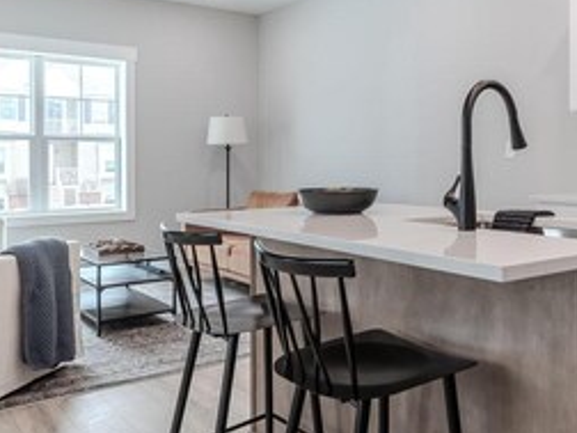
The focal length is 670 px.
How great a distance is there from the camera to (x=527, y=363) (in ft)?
5.14

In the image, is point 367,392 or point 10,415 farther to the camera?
point 10,415

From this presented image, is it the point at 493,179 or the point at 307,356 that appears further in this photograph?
the point at 493,179

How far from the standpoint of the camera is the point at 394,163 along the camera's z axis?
5.34m

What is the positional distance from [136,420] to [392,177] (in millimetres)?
3010

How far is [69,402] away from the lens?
332cm

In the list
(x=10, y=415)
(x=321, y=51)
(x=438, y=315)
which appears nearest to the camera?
(x=438, y=315)

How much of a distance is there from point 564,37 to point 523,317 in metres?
2.80

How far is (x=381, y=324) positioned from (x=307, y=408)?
0.59 m

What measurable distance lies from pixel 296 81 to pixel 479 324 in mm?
5179

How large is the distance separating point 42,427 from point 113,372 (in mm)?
672

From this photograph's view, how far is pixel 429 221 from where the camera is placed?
2.15 m

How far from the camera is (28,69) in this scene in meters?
6.21

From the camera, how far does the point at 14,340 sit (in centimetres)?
345

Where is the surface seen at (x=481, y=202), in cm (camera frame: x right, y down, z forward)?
(138, -10, 459)

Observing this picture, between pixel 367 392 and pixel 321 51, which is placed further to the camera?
pixel 321 51

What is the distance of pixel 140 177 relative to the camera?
667 centimetres

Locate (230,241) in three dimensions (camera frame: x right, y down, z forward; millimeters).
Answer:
(-446, 190, 5591)

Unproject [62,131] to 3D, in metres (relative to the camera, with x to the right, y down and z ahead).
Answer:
(-2.04, -0.81, 6.42)

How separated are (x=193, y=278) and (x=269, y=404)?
64cm

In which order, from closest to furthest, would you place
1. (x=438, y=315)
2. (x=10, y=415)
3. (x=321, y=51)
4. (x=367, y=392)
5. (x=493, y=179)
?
(x=367, y=392)
(x=438, y=315)
(x=10, y=415)
(x=493, y=179)
(x=321, y=51)

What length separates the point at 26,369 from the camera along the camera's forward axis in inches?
139

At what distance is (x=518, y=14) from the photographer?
13.5 feet
